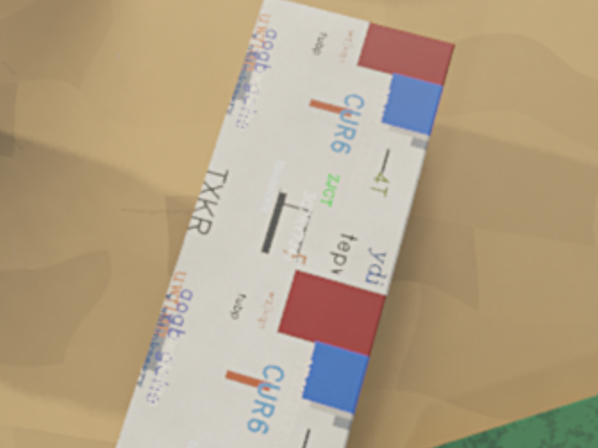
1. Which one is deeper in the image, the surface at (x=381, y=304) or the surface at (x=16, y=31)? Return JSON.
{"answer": "surface at (x=16, y=31)"}
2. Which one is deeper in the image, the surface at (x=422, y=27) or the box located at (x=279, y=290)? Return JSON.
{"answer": "surface at (x=422, y=27)"}
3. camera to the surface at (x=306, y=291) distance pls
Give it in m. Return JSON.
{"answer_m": 0.514}
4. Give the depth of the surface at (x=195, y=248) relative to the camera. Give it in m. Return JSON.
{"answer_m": 0.517}
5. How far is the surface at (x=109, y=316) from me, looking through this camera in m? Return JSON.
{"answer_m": 0.581}
